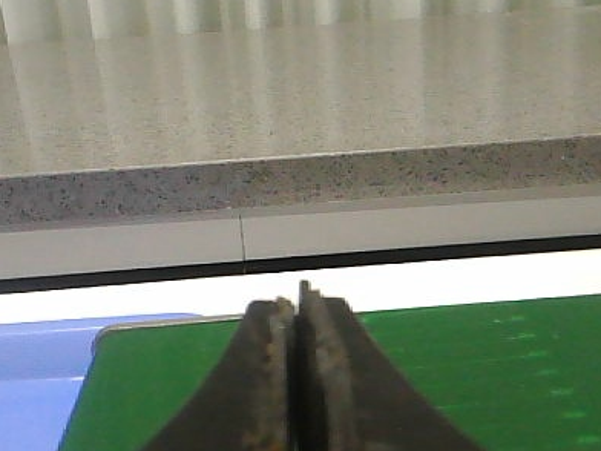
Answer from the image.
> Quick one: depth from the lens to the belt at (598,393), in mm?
~328 millimetres
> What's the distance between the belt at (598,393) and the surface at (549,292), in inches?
~8.5 inches
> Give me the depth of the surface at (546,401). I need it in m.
~0.325 metres
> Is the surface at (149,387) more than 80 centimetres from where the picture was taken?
No
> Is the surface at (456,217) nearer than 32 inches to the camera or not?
Yes
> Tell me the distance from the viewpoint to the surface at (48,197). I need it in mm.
~565 millimetres
